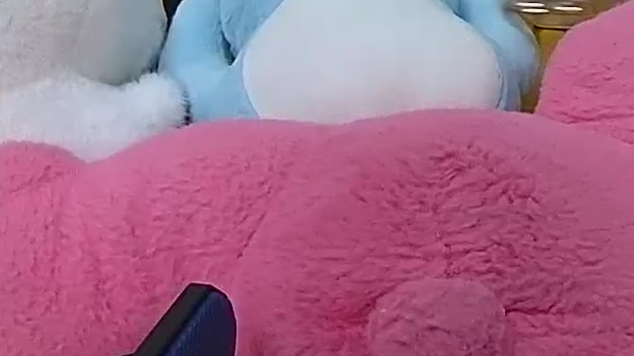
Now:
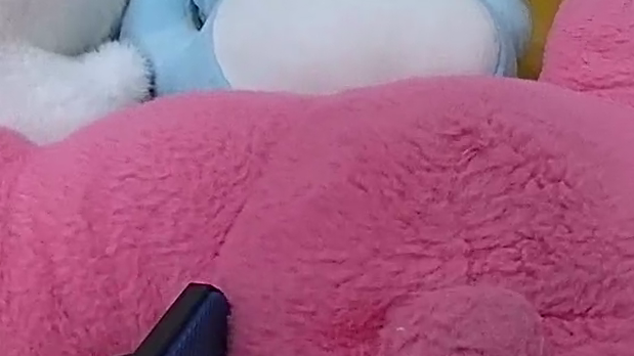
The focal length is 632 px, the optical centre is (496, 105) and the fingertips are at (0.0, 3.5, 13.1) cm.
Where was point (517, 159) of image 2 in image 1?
[491, 178]
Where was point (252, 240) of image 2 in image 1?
[269, 242]
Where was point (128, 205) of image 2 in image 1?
[167, 213]
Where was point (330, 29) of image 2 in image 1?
[348, 66]
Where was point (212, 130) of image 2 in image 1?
[239, 151]
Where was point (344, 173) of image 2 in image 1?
[348, 187]
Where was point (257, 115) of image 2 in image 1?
[279, 139]
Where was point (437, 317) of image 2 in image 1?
[414, 302]
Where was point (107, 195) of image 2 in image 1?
[148, 205]
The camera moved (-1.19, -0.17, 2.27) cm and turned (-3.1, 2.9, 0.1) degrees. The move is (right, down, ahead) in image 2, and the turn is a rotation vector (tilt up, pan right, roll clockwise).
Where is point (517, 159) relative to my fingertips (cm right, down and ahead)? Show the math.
Same point in image 1: (491, 178)
Lens distortion: small
Corrected for the turn = (491, 178) rotated by (3.1, -2.9, -0.1) degrees = (459, 144)
Shift in x = 459 - 517 = -58 px
Pixels from centre = 459 - 496 = -37 px
Depth = (focal length × move right - pixels from centre × move ahead) / shift = (632 × (-1.19) - (-37) × 2.27) / (-58) = (-752.08 - (-83.99)) / (-58) = -668.09 / (-58) = 11.5 cm
Right of the camera = (x - centre x) × depth / focal length = (517 - 496) × 11.5 / 632 = 0.4 cm
Down from the camera = (y - centre y) × depth / focal length = (159 - 105) × 11.5 / 632 = 1.0 cm
From the fingertips = (right, down, depth) - fingertips = (0.4, 1.0, 11.5) - (0.0, 3.5, 13.1) = (0.4, -2.5, -1.6) cm
Would the fingertips close on that exact spot? no
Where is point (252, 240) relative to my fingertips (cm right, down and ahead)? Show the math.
Same point in image 1: (269, 242)
Lens distortion: noticeable, but triangulation still works here
Corrected for the turn = (269, 242) rotated by (3.1, -2.9, -0.1) degrees = (235, 209)
Shift in y = 209 - 240 = -31 px
Pixels from centre = 209 - 105 = 104 px
Depth = (focal length × move down - pixels from centre × move ahead) / shift = (632 × (-0.17) - 104 × 2.27) / (-31) = (-107.44 - 236.08) / (-31) = -343.52 / (-31) = 11.1 cm
Right of the camera ≈ -4.6 cm
Down from the camera ≈ 2.6 cm
From the fingertips = (right, down, depth) - fingertips = (-4.6, 2.6, 11.1) - (0.0, 3.5, 13.1) = (-4.6, -0.9, -2.0) cm
Would the fingertips close on that exact spot? maybe
